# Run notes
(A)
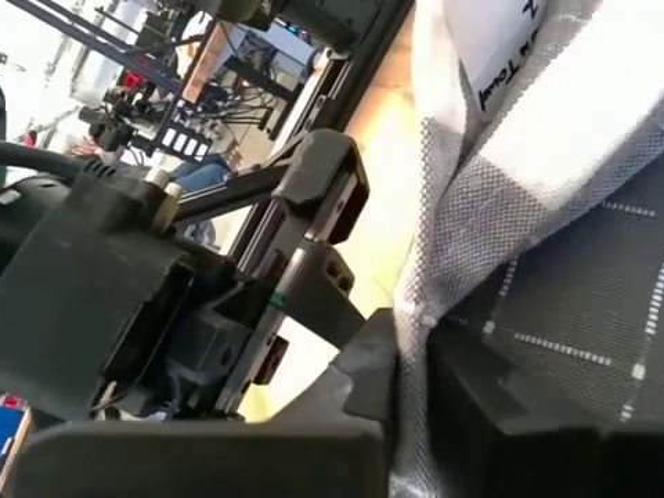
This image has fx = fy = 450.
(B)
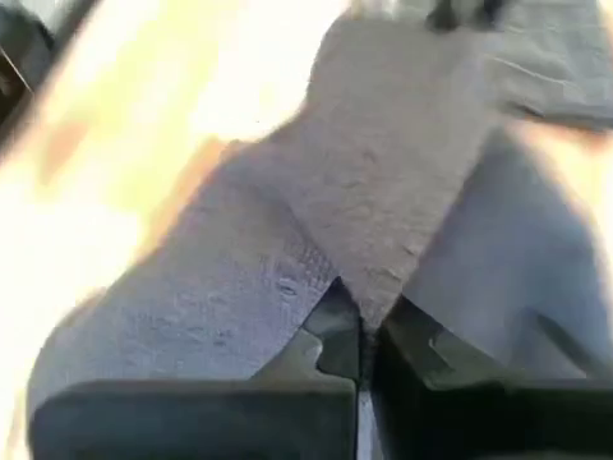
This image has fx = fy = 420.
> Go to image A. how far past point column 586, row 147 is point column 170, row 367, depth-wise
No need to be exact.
5 centimeters
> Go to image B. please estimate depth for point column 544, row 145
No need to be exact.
34 centimeters
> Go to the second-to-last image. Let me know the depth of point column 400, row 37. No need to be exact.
35 centimeters
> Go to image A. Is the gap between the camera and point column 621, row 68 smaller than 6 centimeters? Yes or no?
No
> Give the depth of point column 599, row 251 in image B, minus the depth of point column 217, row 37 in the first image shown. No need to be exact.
-130 centimeters
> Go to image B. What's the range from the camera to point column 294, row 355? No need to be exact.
6 centimeters
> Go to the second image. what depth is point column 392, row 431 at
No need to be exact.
7 centimeters
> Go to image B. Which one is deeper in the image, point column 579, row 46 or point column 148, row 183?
Point column 579, row 46
